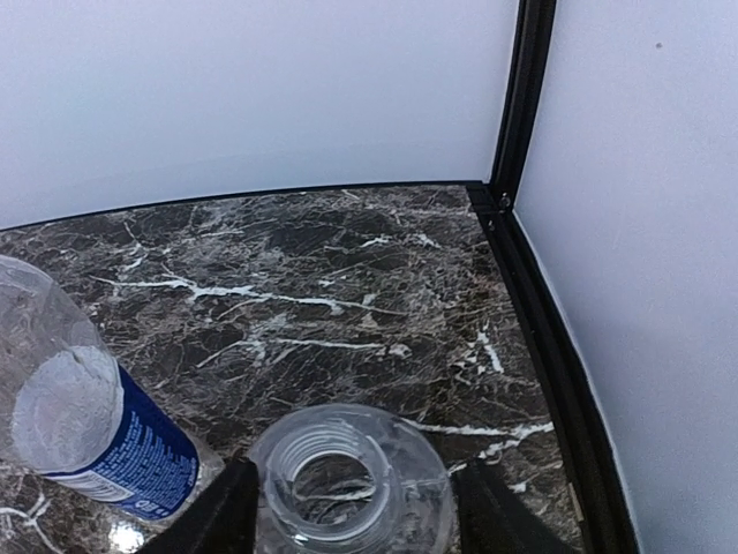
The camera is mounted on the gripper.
[request] What's the depth of the spot at x=586, y=84 in this frame in centimetres? Leave out the unit.
[reply] 28.5
[request] Camera distance of the spot at x=160, y=152 in centimetres? Leave out the unit.
[reply] 42.3
[request] I need to know which of the spot at x=587, y=176 and the spot at x=353, y=195 is farther from the camera.
[reply] spot at x=353, y=195
[request] Check if the spot at x=70, y=100 is closer to camera than the spot at x=671, y=331. True or false?
[reply] false
[request] From where this photo was taken, how far away is the spot at x=511, y=174 in centimetres? Leave out the unit.
[reply] 45.3
